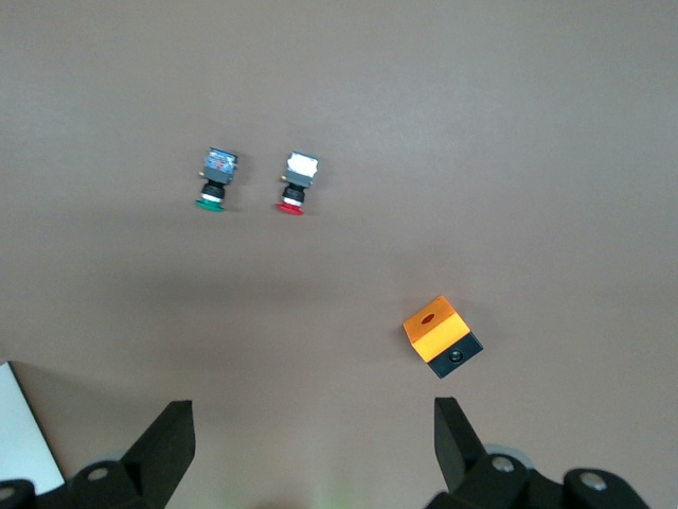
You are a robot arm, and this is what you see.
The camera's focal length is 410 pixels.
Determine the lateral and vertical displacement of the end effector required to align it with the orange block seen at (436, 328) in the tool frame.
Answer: Right by 13.7 cm; down by 7.4 cm
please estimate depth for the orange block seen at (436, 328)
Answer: About 52.6 cm
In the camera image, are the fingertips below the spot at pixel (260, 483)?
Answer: No
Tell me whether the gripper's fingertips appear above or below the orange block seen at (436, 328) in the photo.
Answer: Below
